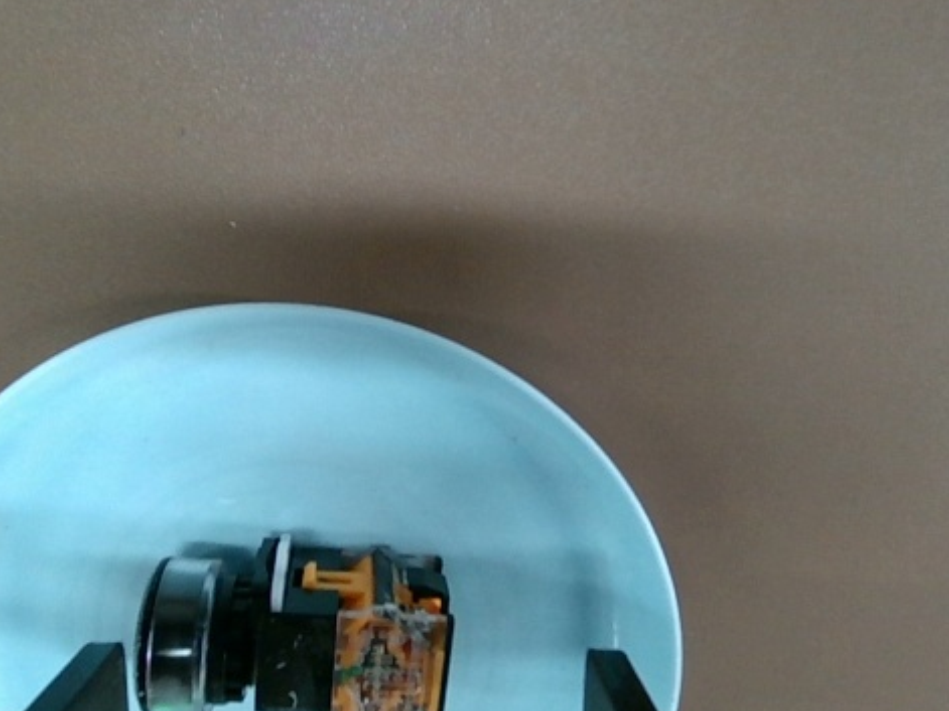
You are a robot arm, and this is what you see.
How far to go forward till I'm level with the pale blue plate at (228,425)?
About 0.022m

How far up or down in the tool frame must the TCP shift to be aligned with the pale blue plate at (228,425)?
Up by 0.048m

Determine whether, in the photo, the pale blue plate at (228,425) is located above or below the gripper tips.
Above

